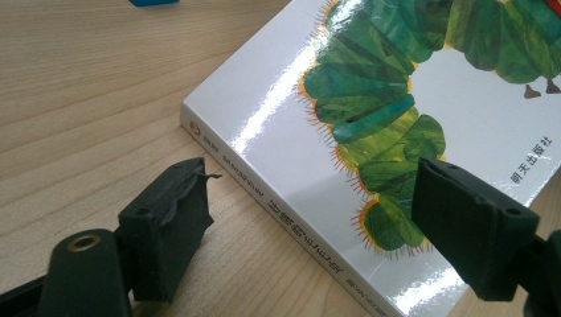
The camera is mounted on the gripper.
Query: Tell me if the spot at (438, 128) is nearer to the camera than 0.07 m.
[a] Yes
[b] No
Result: [b]
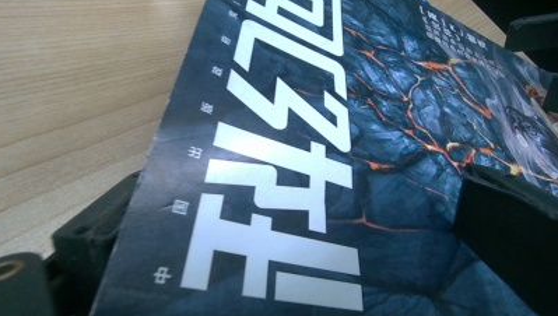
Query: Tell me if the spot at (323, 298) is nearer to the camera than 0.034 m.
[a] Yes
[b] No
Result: [b]
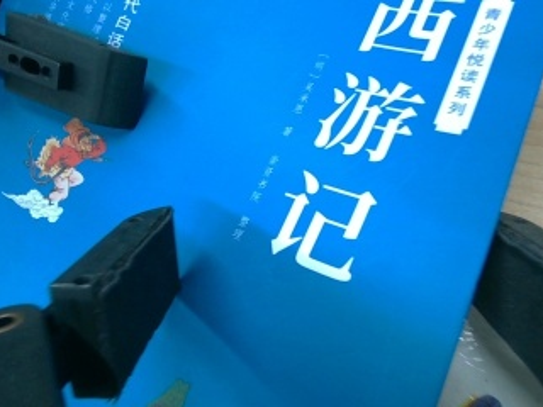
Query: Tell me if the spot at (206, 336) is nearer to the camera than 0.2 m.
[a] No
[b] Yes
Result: [b]
